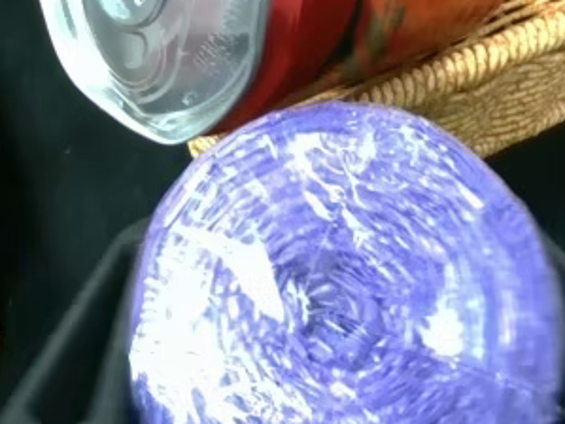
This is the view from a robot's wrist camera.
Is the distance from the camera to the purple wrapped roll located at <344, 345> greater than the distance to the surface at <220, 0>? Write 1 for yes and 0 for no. 0
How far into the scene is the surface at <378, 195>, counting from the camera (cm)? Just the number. 8.2
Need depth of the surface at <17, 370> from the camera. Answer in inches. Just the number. 7.4
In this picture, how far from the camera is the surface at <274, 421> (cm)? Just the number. 7.2
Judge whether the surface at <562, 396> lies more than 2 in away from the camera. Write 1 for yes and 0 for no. 1
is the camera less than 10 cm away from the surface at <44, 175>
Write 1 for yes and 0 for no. 0
